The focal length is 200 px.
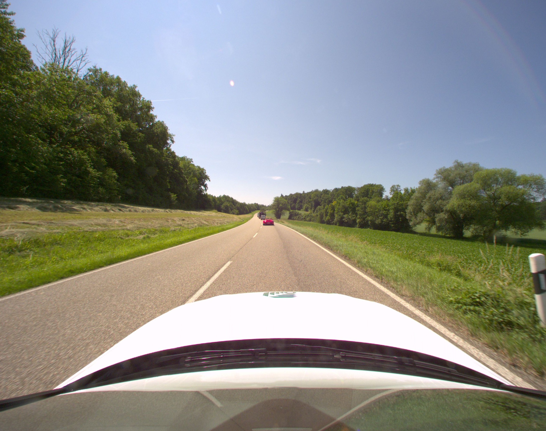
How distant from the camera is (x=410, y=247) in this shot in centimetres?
2852

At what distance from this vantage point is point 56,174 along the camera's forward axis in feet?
66.1

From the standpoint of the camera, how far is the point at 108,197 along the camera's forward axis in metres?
26.1

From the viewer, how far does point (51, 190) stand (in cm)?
1858

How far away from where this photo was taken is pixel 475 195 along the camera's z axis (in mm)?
56493

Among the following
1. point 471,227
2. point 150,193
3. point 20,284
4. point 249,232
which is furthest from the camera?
point 471,227

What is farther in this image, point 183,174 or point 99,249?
point 183,174

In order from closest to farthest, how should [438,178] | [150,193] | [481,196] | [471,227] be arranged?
[150,193] → [481,196] → [471,227] → [438,178]

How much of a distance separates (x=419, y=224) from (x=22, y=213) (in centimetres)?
9694

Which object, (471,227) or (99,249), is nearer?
(99,249)

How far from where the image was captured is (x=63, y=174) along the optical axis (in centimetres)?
2125

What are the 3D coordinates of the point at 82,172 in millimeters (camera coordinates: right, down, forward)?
(-22368, -4756, 23526)

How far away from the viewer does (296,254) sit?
26.8 feet

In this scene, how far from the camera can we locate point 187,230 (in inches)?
753

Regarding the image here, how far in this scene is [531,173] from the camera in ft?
166

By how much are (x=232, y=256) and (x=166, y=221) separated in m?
13.8

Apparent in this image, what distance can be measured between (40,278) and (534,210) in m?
93.5

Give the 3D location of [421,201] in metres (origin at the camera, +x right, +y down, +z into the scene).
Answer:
(50.98, -4.39, 72.01)

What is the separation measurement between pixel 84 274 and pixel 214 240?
792 centimetres

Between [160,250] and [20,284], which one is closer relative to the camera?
[20,284]

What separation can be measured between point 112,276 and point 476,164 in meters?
91.6

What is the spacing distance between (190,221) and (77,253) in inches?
595

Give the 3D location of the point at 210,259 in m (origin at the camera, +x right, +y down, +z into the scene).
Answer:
(-2.44, 1.62, 7.49)
